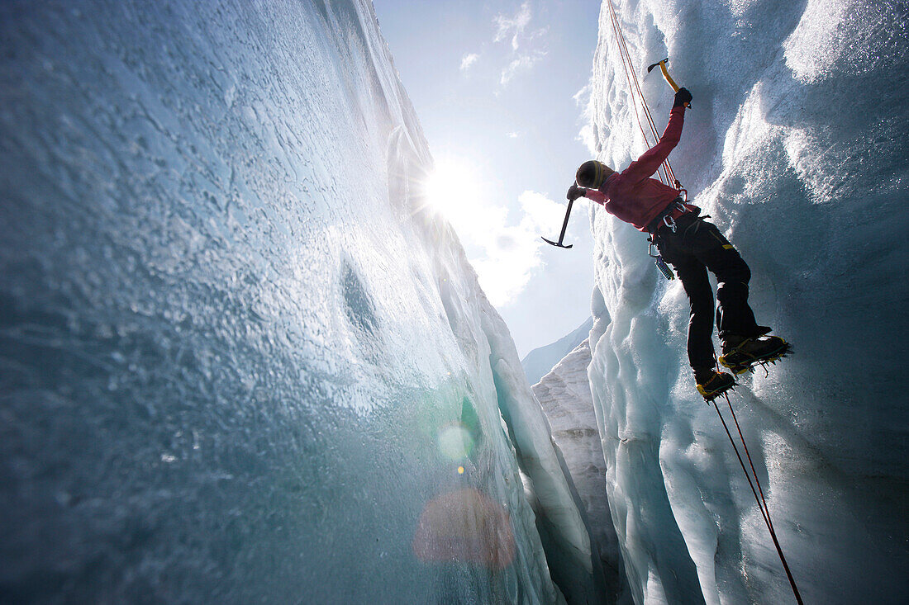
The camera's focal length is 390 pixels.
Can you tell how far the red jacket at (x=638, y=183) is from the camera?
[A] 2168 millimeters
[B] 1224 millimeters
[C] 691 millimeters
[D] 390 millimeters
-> A
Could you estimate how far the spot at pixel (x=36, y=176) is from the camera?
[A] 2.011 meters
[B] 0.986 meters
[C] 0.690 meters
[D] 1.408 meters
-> C
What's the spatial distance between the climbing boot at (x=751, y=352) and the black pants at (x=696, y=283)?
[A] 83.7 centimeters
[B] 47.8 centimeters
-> B
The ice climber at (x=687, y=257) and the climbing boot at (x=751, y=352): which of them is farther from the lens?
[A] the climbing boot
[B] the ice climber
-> B
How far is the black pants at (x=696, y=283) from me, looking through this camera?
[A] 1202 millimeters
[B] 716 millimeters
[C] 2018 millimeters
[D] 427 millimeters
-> C
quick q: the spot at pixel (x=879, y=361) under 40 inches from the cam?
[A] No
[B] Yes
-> A
